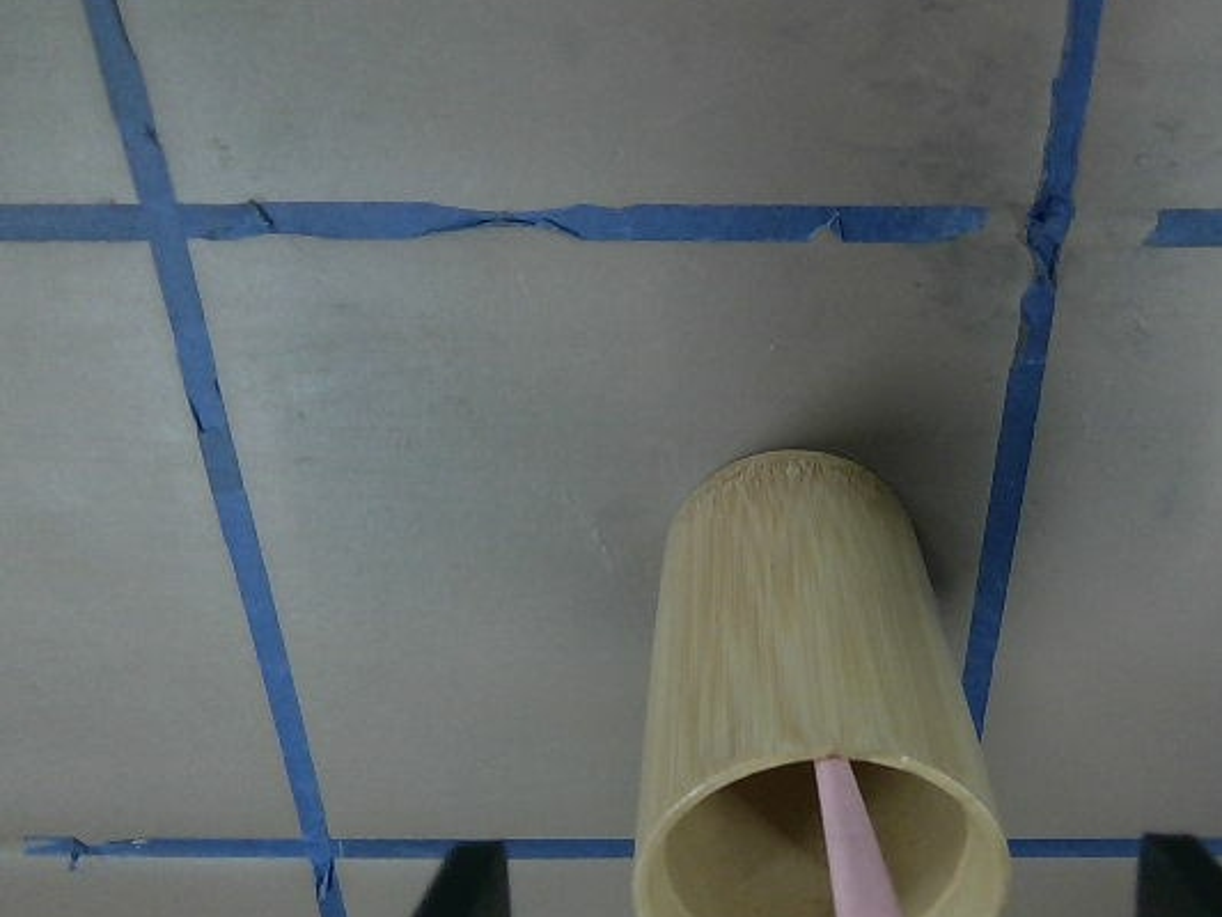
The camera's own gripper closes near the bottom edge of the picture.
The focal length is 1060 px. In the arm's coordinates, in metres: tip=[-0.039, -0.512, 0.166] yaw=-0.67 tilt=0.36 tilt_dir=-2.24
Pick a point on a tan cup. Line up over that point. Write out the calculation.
Tan cup: at (796, 647)
Where the gripper would land: (812, 802)
Gap right in the picture ≈ 0.000 m
Gap up in the picture ≈ -0.013 m (measured in the arm's xy plane; from this camera angle, the point appears above the landing spot)
Picture right, in the arm's axes = (cos(yaw), sin(yaw)) = (cos(-0.67), sin(-0.67)) = (0.784, -0.621)
Picture up, in the arm's axes = (-sin(yaw), cos(yaw)) = (0.621, 0.784)
Move = gap right × picture right + gap up × picture up = 0.000 × (0.784, -0.621) + (-0.013) × (0.621, 0.784) = (-0.008, -0.010) m
Target = tip + move = (-0.039, -0.512) + (-0.008, -0.010) = (-0.047, -0.522) m
Distance to move = √((-0.008)² + (-0.010)²) = 0.013 m
Lined up to begin with (within 0.02 m)? 0.013 < 0.02, so yes
